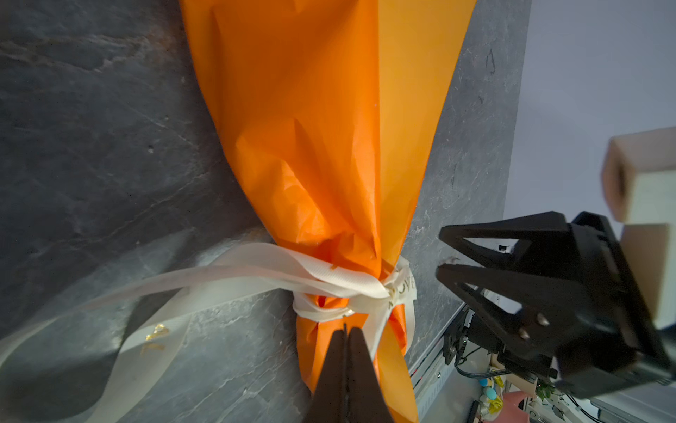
- range to the spot at (294, 393) (centimeters): 19
- the spot at (474, 142) camera depth (centimeters): 39
- the spot at (315, 311) distance from the spot at (474, 142) (centimeters): 38
